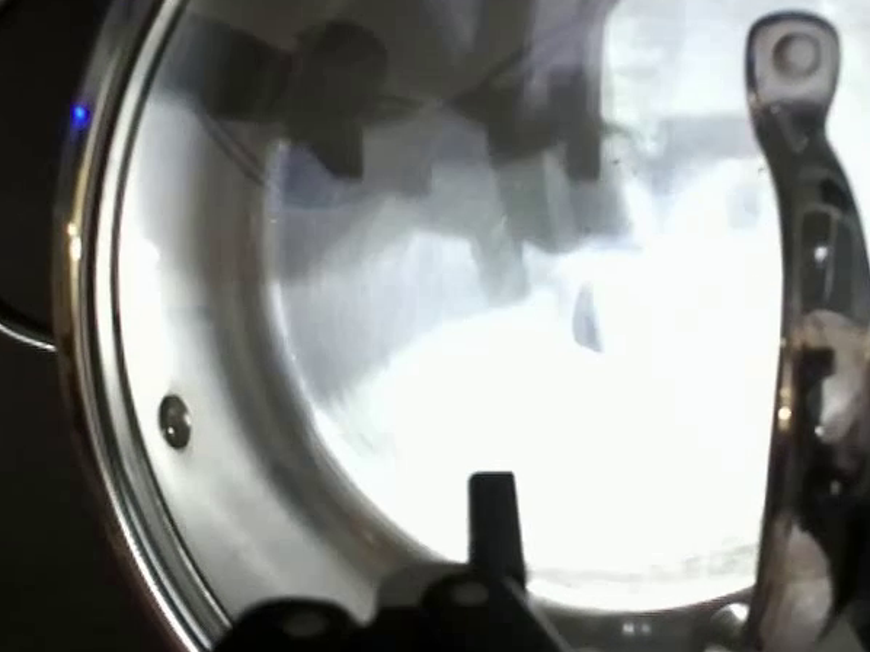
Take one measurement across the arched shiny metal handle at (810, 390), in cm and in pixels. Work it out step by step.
Physical size ≈ 9.5 cm
Edges: (807, 648), (815, 18)
Apparent size = √((815 - 807)² + (648 - 18)²) = 630 px
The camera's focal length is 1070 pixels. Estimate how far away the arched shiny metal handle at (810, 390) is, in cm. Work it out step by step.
Distance = focal length × physical size / apparent size = 1070 × 9.5 / 630 = 16.1 cm
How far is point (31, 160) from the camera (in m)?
0.301
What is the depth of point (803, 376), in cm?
14.6
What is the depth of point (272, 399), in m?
0.309
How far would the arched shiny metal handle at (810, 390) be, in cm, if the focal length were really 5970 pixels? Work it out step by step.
Distance = focal length × physical size / apparent size = 5970 × 9.5 / 630 = 90.0 cm
